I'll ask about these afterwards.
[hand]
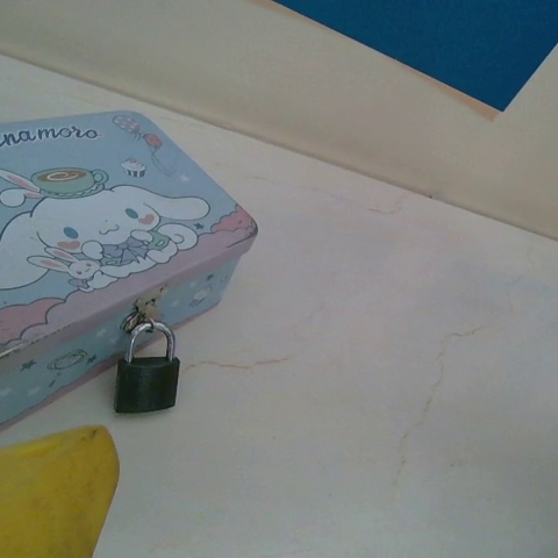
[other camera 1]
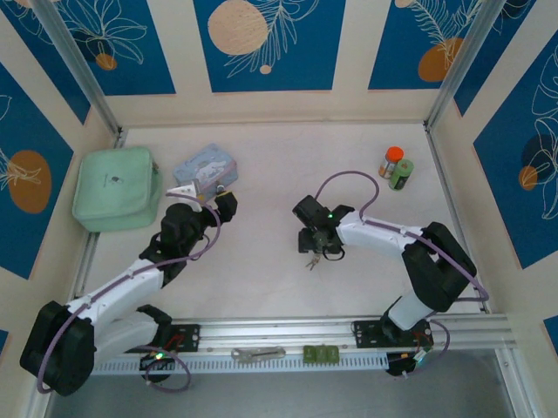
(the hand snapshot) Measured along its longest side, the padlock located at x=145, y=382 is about 5 cm.
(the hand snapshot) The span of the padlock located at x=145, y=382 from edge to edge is 3 cm.
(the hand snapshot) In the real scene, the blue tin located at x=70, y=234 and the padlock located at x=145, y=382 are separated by 9 cm, point to point.
